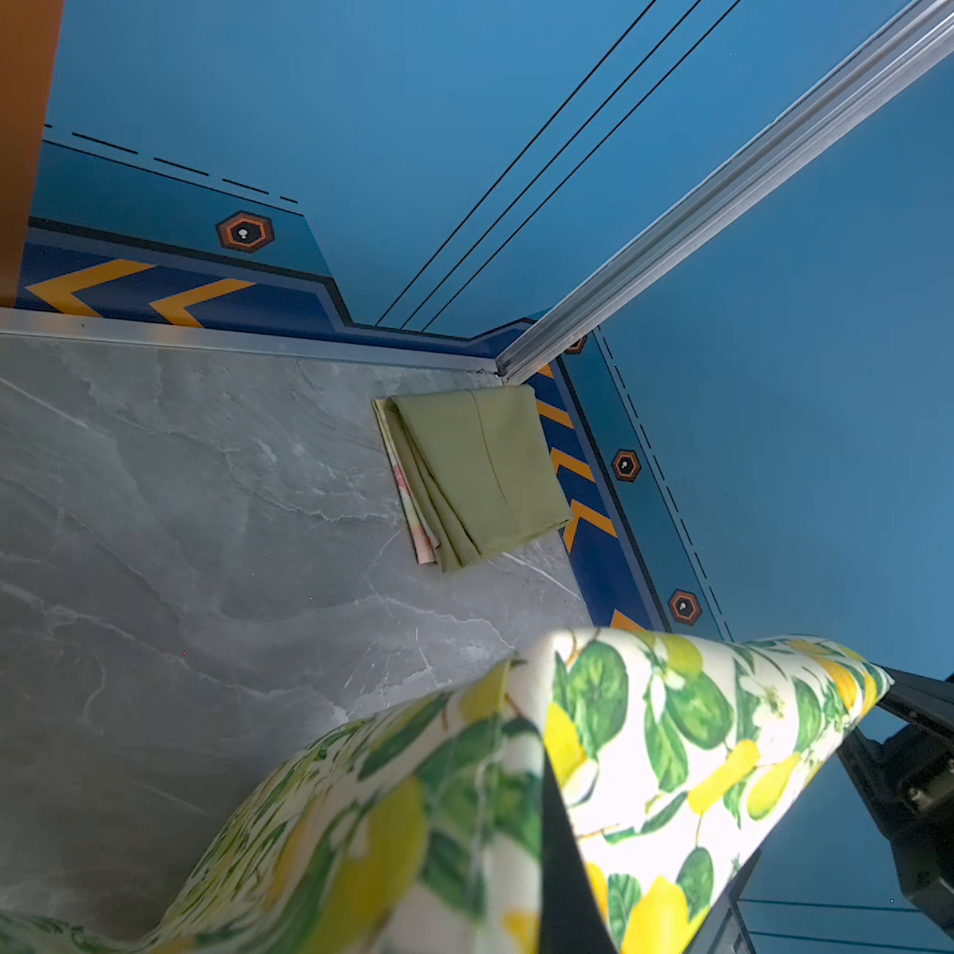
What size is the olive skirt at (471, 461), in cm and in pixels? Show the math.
Real size: about 19.1 cm
Endpoints: (449, 392), (500, 553)
Size in pixels = sqrt((500 - 449)^2 + (553 - 392)^2) = 169 px
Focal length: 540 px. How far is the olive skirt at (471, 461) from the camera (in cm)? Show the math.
Distance = focal length * real size / size in pixels = 540 * 19.1 / 169 = 61.0 cm
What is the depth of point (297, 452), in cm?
53.0
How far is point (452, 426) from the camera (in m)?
0.634
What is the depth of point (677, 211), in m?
0.668
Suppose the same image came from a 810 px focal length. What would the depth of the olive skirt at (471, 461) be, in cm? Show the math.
Distance = focal length * real size / size in pixels = 810 * 19.1 / 169 = 91.5 cm
